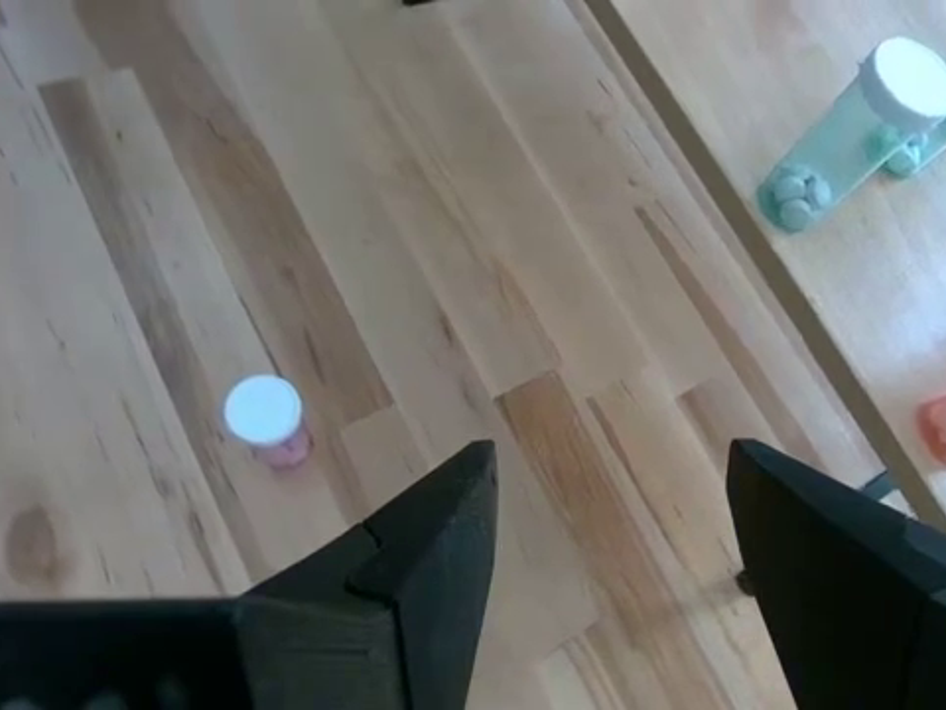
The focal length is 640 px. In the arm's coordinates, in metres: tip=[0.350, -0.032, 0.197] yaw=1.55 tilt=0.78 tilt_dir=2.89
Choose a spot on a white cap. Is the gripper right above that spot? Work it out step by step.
White cap: pixel (907, 79)
Going straight down, the gripper lands at: (487, 563)
Offset right in the picture ≈ 0.081 m
Offset up in the picture ≈ 0.105 m
Picture right, in the arm's axes = (cos(yaw), sin(yaw)) = (cos(1.55), sin(1.55)) = (0.021, 1.000)
Picture up, in the arm's axes = (-sin(yaw), cos(yaw)) = (-1.000, 0.021)
Move = offset right × picture right + offset up × picture up = 0.081 × (0.021, 1.000) + 0.105 × (-1.000, 0.021) = (-0.103, 0.083) m
Target = tip + move = (0.350, -0.032) + (-0.103, 0.083) = (0.247, 0.051) m
Length of the move = √((-0.103)² + 0.083²) = 0.132 m
Lined up (within 0.02 m)? 0.132 ≥ 0.02, so no
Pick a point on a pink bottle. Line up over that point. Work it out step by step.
Pink bottle: pixel (263, 401)
Going straight down, the gripper lands at: (487, 563)
Offset right in the picture ≈ -0.094 m
Offset up in the picture ≈ 0.050 m
Picture right, in the arm's axes = (cos(yaw), sin(yaw)) = (cos(1.55), sin(1.55)) = (0.021, 1.000)
Picture up, in the arm's axes = (-sin(yaw), cos(yaw)) = (-1.000, 0.021)
Move = offset right × picture right + offset up × picture up = -0.094 × (0.021, 1.000) + 0.050 × (-1.000, 0.021) = (-0.052, -0.093) m
Target = tip + move = (0.350, -0.032) + (-0.052, -0.093) = (0.298, -0.125) m
Length of the move = √((-0.052)² + (-0.093)²) = 0.107 m
Lined up already (within 0.02 m)? 0.107 ≥ 0.02, so no
